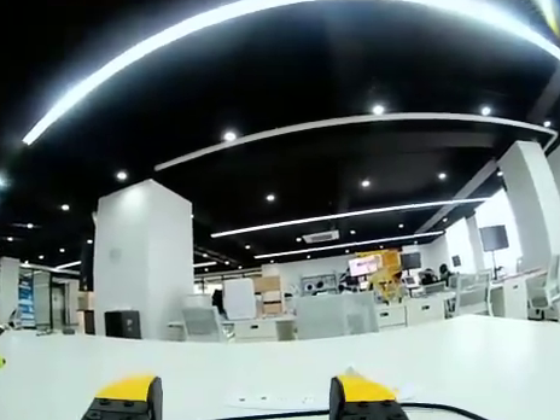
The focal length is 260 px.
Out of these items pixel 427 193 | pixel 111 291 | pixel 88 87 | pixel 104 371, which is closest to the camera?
pixel 104 371

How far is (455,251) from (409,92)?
419.8 cm

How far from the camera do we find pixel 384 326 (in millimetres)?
1906

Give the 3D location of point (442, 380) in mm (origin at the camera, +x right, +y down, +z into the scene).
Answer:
(270, 243, 272)

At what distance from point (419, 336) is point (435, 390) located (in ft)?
1.355

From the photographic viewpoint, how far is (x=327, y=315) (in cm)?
130.3

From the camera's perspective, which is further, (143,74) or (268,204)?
(268,204)

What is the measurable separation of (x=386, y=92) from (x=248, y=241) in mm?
3855

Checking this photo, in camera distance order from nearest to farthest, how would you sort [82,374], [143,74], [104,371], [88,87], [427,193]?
[82,374] < [104,371] < [88,87] < [143,74] < [427,193]

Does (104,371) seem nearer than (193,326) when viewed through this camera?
Yes

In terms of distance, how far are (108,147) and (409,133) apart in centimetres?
384.2

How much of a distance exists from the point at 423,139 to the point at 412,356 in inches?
134.62

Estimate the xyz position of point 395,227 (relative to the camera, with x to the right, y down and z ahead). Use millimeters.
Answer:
(2674, 308, 5482)

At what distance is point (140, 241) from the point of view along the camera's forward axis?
2.537 m

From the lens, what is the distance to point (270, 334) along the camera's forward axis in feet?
6.746

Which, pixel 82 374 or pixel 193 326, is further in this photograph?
pixel 193 326

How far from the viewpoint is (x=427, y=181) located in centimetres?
421.0

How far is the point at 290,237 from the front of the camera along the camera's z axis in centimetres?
522.7

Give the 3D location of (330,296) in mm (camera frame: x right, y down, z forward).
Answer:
(292, 476, 1365)

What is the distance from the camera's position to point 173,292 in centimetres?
273.0

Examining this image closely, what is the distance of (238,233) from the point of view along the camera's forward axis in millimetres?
5099

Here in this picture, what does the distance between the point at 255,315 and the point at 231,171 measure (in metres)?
2.136

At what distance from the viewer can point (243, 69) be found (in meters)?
2.160
